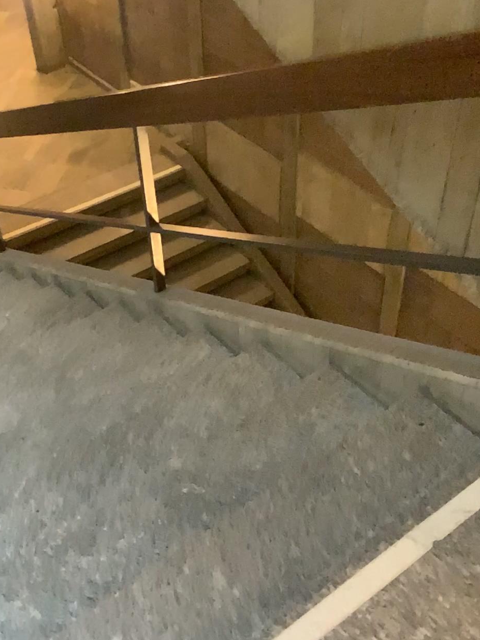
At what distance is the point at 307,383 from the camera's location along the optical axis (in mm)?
2385

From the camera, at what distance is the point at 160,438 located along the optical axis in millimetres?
2323

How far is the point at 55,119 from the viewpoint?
9.85ft

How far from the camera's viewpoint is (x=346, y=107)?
1.95 metres

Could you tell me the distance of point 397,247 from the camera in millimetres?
2176

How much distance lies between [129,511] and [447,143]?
117cm

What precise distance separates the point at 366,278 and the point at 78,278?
194cm

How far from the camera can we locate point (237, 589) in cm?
165

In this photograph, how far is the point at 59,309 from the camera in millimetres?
3778

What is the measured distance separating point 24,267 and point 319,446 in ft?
9.43

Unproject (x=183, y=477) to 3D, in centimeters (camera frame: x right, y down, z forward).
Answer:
(-14, 40, 209)

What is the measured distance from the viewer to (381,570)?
4.88 ft

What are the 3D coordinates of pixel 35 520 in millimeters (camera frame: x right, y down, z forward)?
(-520, 510, 2121)

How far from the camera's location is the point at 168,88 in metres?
2.45

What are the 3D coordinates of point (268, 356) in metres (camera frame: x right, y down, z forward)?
(0.09, 0.12, 2.61)

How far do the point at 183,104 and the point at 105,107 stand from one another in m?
0.48

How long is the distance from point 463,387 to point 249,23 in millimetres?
1171
